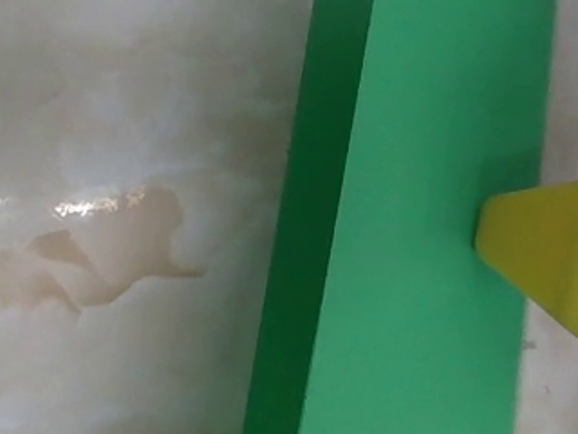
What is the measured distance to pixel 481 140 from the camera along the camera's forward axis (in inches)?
7.36

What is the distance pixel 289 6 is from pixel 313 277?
0.265 feet

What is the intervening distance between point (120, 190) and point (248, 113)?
0.145ft

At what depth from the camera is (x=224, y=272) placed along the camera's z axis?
0.197 m

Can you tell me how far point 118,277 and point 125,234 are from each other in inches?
0.43

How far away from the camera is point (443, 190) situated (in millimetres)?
177

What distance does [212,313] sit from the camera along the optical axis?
195mm

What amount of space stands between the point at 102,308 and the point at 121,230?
2.0 centimetres

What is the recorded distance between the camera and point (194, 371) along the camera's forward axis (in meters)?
0.193

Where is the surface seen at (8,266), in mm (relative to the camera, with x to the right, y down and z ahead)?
(-66, 12, 164)

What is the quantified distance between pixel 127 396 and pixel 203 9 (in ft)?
0.341

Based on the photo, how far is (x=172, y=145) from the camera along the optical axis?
0.187m

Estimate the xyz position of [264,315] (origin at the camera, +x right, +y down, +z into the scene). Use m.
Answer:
(-0.007, 0.028, 0.204)

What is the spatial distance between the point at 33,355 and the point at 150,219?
0.142 feet

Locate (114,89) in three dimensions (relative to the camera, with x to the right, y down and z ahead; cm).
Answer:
(-4.4, -3.2, 17.7)

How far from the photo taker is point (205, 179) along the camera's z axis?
193 millimetres

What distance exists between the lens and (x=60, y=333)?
0.171 meters

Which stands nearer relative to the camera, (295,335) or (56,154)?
(56,154)

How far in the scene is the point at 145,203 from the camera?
7.20 inches
